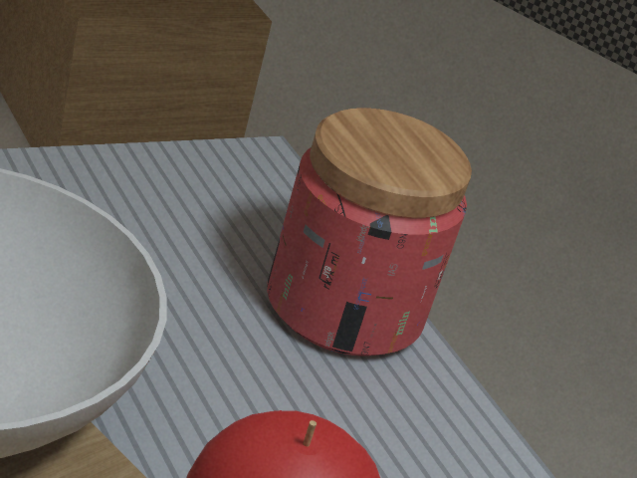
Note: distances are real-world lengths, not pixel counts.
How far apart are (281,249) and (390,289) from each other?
5.9 centimetres

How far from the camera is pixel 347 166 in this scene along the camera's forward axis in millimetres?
587

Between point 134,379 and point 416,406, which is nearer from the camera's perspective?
point 134,379

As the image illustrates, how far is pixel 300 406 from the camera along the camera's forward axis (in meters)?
0.60

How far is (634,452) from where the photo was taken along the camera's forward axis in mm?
1812

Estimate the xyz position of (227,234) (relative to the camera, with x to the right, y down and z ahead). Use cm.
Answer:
(-4.7, -0.2, 69.5)

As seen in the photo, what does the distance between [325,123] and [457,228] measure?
3.05 inches

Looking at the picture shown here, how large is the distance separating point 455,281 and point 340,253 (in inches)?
57.79

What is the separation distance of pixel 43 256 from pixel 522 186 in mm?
1820

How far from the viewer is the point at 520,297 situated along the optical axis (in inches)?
81.10

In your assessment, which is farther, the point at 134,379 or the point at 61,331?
the point at 61,331

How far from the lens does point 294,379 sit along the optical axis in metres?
0.61

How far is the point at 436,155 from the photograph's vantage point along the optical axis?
0.61 meters

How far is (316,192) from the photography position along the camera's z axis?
0.60 metres

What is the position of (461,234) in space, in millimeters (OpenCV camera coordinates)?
(233, -7, 2171)

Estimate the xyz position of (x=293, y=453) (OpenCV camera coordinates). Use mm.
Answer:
(-9, 75, 465)

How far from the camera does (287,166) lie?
2.514 ft

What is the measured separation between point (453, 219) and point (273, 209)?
146mm

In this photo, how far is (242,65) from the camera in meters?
2.02
